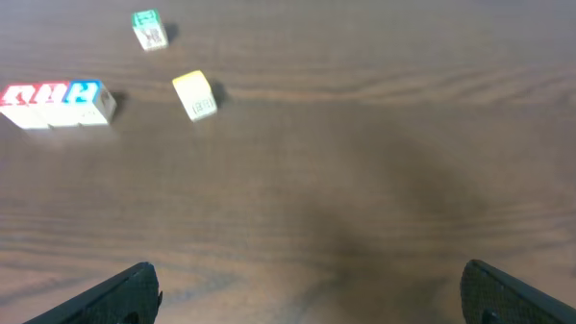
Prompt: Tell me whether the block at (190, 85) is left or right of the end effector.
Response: Left

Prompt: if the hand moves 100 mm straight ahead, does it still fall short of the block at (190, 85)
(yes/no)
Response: Yes

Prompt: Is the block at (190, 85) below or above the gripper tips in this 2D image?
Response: Above

